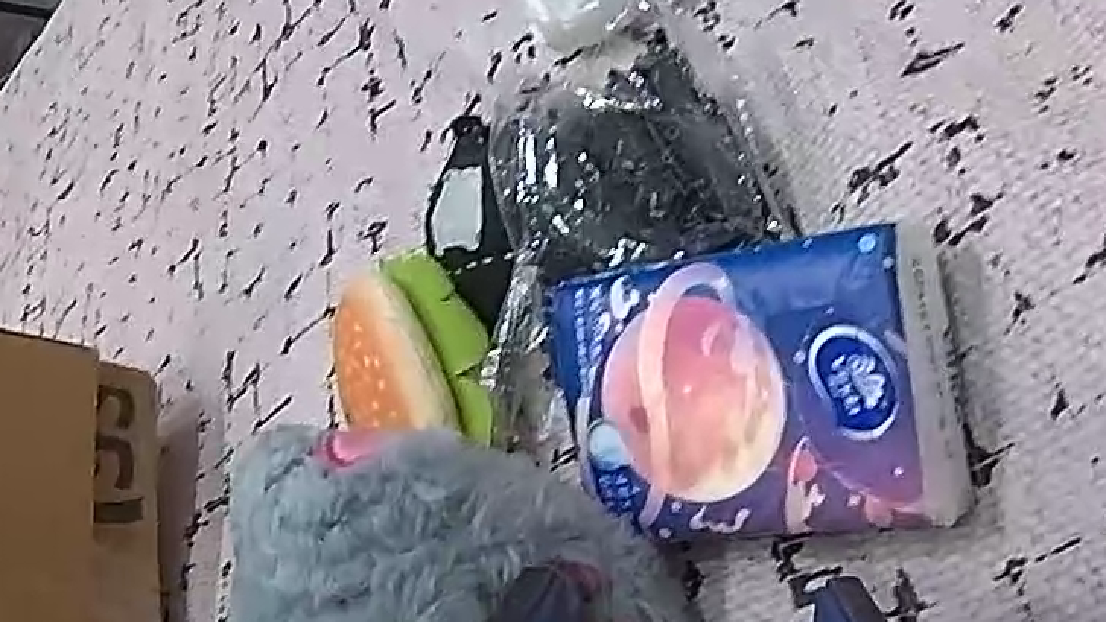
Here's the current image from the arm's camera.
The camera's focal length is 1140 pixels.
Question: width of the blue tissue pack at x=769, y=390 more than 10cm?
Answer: no

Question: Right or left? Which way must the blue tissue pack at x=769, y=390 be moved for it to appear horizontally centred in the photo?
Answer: left

